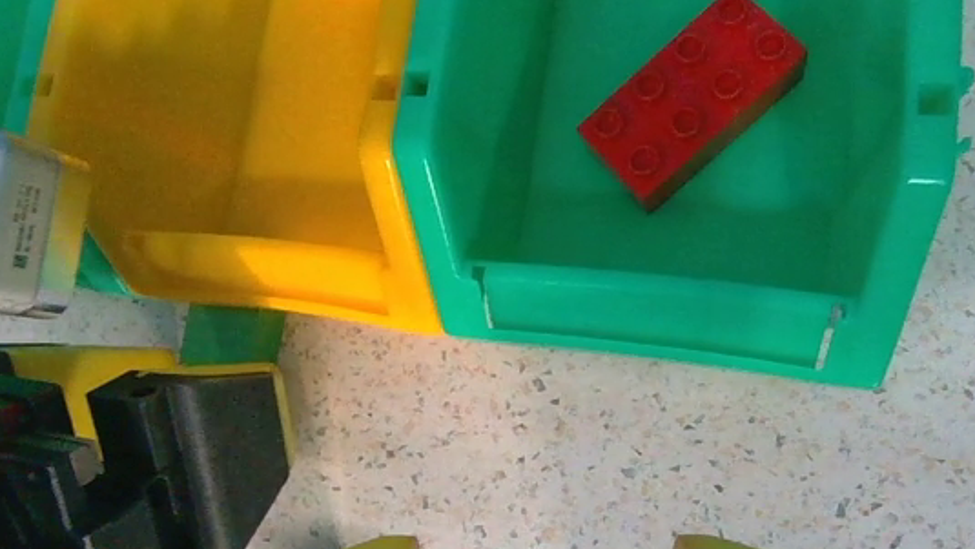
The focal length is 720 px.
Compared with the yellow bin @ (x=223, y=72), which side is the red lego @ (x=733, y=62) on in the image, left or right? right
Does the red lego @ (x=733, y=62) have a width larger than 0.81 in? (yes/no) yes
